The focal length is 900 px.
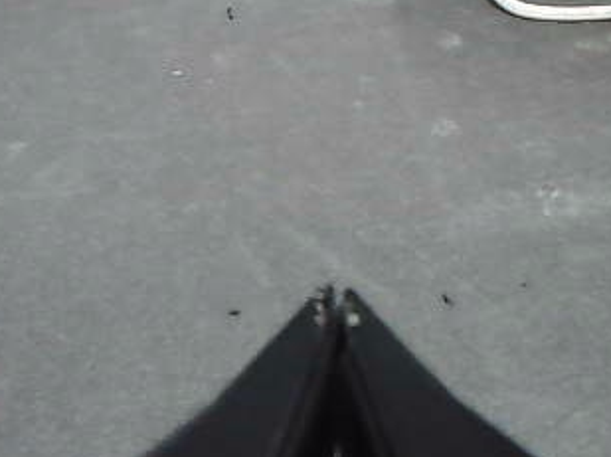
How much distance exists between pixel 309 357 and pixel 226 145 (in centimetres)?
29.6

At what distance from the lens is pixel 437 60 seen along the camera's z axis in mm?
446

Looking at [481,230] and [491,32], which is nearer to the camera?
[481,230]

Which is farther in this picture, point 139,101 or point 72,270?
point 139,101

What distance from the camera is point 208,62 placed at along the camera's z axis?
461 millimetres

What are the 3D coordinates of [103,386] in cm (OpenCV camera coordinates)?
(-6.4, 5.0, 29.4)

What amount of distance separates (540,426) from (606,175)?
0.434ft

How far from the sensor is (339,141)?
0.394 m

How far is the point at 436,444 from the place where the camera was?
0.088 metres

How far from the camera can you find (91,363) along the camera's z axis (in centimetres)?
30.2

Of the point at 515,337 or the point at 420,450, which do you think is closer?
the point at 420,450

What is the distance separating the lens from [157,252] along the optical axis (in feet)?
1.126

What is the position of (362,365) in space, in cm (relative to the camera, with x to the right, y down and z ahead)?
(0.7, 1.6, 10.6)

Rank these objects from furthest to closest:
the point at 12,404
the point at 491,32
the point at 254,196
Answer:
the point at 491,32 → the point at 254,196 → the point at 12,404

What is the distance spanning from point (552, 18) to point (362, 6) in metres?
0.106

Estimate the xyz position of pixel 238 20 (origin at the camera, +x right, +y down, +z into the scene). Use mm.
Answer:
(-38, -117, 498)

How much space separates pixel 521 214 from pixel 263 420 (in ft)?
0.876

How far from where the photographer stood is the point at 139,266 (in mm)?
338

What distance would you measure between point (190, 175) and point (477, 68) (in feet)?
0.507

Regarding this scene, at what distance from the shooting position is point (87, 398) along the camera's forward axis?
0.954 ft

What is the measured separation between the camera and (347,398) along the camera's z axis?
4.26 inches

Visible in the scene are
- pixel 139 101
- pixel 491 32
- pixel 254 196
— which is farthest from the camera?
pixel 491 32

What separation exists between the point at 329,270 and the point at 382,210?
0.127ft
